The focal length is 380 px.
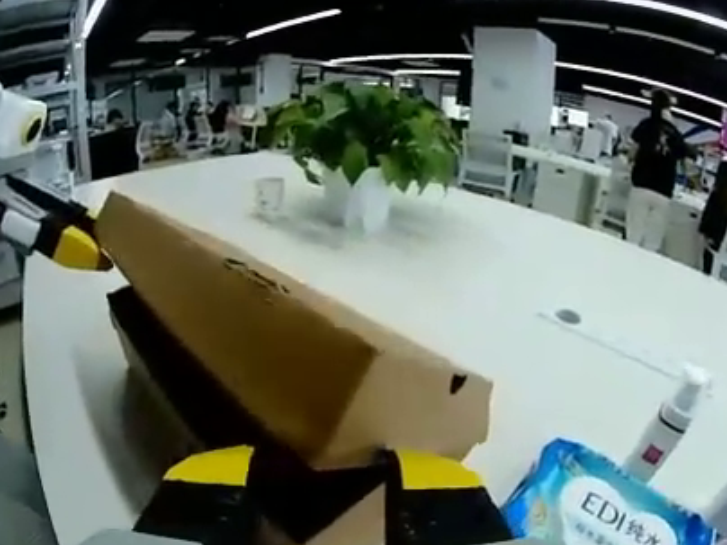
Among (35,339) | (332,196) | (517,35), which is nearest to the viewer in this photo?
(35,339)

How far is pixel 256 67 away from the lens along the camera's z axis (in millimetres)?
5386

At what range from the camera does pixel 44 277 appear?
478 millimetres

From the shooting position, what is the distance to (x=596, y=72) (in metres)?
4.79

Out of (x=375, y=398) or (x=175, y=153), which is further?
(x=175, y=153)

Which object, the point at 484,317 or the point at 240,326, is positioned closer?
the point at 240,326

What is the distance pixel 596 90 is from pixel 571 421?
6.74 meters

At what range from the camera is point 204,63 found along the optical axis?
204.09 inches

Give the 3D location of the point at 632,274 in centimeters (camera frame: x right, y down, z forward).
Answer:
(56.5, 0.4, 65.2)

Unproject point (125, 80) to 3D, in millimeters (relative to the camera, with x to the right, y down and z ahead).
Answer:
(-3768, -3163, 4695)

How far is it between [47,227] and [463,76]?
611.3cm

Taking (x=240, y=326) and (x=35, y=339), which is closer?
(x=240, y=326)

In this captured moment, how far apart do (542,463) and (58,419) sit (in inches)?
15.73

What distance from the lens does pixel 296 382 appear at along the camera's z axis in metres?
0.10

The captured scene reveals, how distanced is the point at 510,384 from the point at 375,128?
48.7cm

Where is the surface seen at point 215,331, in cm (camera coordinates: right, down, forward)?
(-5.1, 2.1, 12.5)

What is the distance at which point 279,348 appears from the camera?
0.11 metres

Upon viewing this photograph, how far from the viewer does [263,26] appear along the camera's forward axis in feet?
15.83

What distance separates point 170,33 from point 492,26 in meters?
4.82

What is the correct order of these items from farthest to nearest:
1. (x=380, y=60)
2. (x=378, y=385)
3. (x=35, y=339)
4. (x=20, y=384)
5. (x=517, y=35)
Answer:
(x=380, y=60)
(x=517, y=35)
(x=20, y=384)
(x=35, y=339)
(x=378, y=385)

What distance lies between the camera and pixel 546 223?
0.93m

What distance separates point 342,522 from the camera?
0.14 m

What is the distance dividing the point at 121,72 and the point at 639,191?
6.86m
